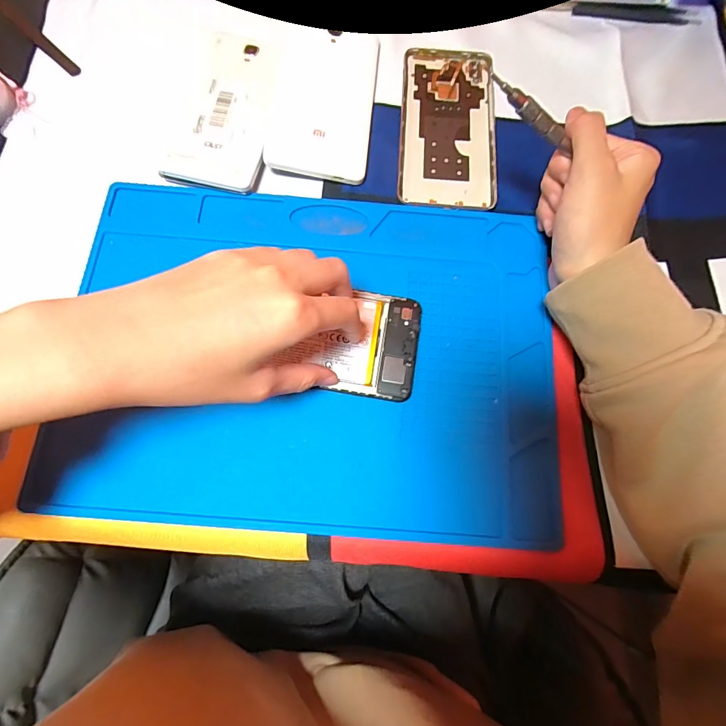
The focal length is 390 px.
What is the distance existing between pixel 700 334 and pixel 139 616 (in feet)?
1.933

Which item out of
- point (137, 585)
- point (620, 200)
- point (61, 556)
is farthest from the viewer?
point (137, 585)

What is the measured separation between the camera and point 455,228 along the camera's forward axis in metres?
0.289

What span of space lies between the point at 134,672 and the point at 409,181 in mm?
367

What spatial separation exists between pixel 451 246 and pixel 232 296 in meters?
0.175

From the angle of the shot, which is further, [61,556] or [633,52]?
[61,556]

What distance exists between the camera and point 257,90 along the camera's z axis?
303 mm

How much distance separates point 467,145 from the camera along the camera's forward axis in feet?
1.018

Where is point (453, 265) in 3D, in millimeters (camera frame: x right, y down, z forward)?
(65, -70, 281)

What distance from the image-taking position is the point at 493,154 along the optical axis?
1.001ft

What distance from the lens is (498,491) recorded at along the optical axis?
0.796 ft

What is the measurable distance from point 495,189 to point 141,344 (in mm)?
265

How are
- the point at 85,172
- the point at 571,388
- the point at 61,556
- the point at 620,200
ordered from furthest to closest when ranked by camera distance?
the point at 61,556, the point at 85,172, the point at 571,388, the point at 620,200

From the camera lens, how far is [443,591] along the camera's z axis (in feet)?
1.399

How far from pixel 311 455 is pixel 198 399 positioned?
9.0 centimetres

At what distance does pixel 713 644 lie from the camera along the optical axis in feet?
0.684

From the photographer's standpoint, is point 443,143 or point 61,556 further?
point 61,556

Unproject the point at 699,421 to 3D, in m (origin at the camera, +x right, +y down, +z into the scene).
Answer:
(0.176, 0.031, 0.205)

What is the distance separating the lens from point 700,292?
287 mm

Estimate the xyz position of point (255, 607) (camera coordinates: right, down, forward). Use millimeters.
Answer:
(-98, 223, 358)

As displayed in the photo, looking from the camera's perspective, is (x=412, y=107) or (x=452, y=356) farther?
(x=412, y=107)

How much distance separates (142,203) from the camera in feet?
0.927

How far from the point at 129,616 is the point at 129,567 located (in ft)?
0.168
